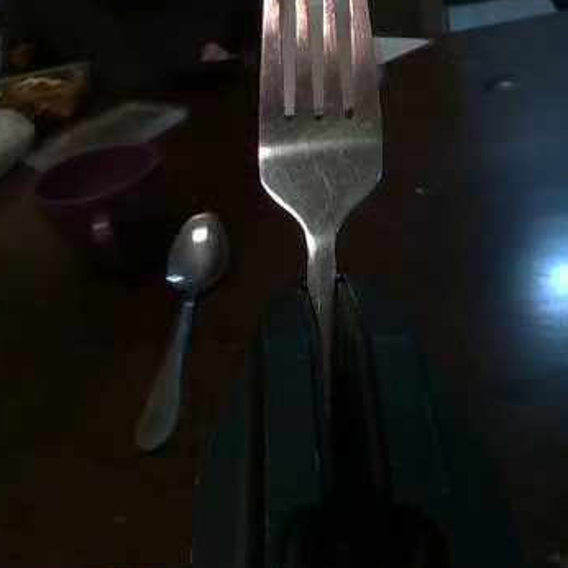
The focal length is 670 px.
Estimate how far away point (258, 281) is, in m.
0.423
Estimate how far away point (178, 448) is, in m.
0.311
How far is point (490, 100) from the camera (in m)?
0.606
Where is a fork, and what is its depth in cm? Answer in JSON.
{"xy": [319, 97], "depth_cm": 12.6}
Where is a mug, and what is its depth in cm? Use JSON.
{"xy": [92, 212], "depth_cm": 43.5}
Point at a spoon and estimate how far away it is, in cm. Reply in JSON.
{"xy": [199, 255], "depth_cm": 43.1}
